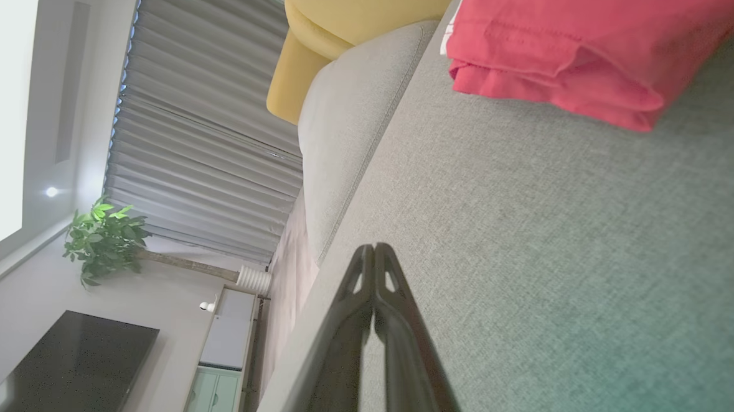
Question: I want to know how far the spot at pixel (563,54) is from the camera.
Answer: 110 mm

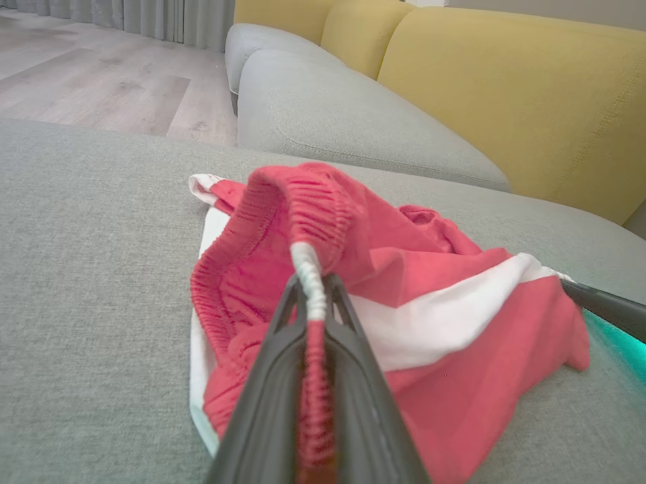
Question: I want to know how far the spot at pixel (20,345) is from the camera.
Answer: 130 mm

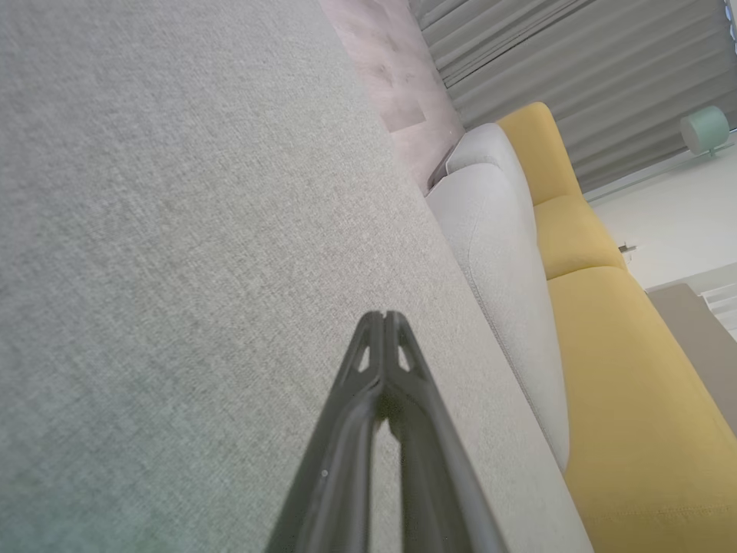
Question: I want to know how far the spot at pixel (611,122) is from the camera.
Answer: 3091 mm

